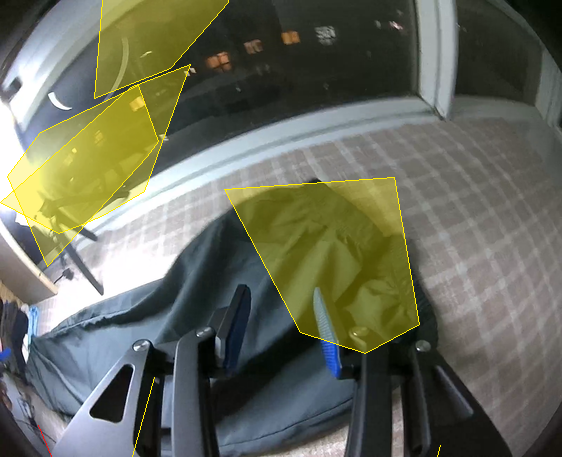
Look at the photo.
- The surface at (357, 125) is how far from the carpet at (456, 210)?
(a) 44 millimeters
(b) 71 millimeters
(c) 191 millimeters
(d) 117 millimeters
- c
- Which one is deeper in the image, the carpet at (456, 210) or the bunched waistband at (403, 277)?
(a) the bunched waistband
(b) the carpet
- b
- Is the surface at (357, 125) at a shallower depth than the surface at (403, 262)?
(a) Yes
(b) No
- b
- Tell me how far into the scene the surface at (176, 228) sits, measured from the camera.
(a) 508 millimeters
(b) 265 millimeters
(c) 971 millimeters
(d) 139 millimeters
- b
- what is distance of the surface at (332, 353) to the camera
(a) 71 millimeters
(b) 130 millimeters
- a
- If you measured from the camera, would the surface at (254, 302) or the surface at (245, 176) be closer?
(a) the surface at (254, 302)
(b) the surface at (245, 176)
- a
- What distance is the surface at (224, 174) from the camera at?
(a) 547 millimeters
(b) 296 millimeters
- b
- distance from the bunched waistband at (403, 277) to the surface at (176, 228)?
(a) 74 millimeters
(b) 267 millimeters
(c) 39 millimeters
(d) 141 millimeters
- b
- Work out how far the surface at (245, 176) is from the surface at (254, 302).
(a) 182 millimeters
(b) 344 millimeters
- a
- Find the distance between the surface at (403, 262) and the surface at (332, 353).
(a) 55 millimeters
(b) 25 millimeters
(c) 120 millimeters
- c
